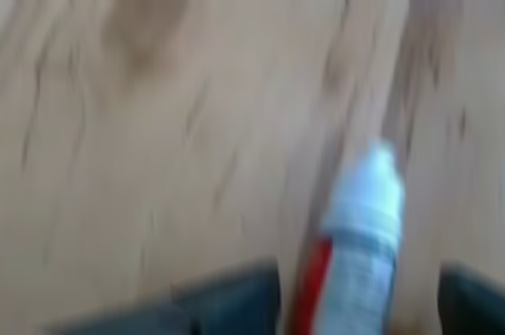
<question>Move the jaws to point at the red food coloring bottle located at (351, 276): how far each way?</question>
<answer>Just 0.1in left and 0.3in up.</answer>
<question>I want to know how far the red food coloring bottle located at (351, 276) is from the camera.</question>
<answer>That's 3.8in.</answer>
